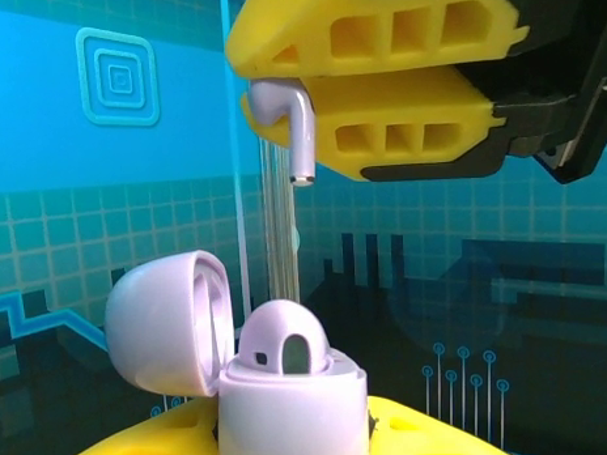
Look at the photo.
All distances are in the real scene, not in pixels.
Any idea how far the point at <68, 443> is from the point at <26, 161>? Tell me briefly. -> Around 33.3 cm, point to point.
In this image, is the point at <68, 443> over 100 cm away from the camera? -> No
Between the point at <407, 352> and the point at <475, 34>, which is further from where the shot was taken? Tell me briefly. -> The more distant is the point at <407, 352>.
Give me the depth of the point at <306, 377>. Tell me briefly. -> 6.4 cm from the camera.
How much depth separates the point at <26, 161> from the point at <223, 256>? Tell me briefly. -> Something like 24.5 cm.
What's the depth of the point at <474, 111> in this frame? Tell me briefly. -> Roughly 13.0 cm from the viewpoint.
